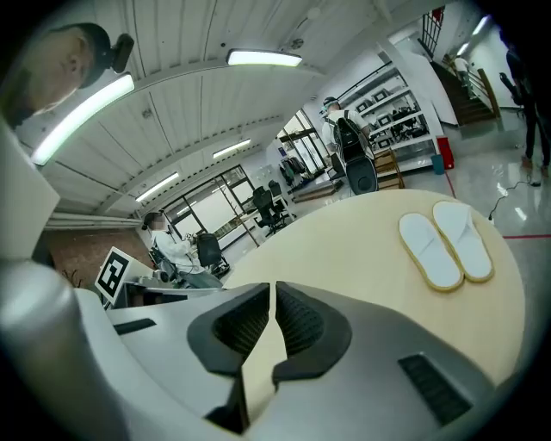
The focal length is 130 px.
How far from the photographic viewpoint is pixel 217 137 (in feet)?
9.30

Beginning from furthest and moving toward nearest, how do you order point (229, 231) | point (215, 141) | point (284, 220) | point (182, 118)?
1. point (229, 231)
2. point (284, 220)
3. point (215, 141)
4. point (182, 118)

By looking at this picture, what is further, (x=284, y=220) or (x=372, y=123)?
(x=284, y=220)

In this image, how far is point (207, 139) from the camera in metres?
2.72

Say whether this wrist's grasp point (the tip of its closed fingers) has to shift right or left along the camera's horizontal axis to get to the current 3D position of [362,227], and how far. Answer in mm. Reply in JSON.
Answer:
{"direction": "right", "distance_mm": 336}

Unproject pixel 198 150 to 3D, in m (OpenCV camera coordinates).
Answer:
(-1.724, -1.555, 2.635)

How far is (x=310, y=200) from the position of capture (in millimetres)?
4137

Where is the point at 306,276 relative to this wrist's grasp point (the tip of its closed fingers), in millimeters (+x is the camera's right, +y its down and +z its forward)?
(113, 132, 269)

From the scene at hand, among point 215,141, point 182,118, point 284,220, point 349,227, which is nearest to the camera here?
point 349,227

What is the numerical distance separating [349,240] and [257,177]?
4708mm

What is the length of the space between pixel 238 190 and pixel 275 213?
2352 millimetres

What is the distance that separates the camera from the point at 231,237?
4601 mm

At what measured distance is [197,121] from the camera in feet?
6.54

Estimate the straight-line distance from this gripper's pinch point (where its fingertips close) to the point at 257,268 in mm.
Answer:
509

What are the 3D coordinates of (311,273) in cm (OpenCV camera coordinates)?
(12.1, 17.6, 37.2)

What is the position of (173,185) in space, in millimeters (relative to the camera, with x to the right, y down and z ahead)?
(-3326, -1040, 3736)

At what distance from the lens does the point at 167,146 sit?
2035 mm

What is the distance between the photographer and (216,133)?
2.78 meters

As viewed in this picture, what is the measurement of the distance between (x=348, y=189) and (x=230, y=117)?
10.931 feet

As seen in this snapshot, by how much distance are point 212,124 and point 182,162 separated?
4.519ft

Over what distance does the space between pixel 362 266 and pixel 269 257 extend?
0.42 meters

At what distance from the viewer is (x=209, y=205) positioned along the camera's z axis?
171.45 inches

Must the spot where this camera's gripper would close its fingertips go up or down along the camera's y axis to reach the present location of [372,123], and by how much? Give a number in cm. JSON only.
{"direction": "up", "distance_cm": 187.1}

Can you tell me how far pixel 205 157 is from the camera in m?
3.52

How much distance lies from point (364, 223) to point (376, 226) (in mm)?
55

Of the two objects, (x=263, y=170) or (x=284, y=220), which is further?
(x=263, y=170)

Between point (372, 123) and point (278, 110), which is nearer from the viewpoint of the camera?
point (372, 123)
